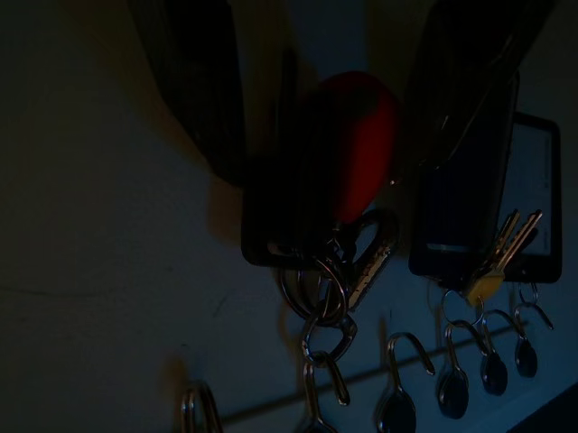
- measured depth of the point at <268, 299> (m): 0.12
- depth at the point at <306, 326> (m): 0.12
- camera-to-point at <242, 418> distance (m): 0.11
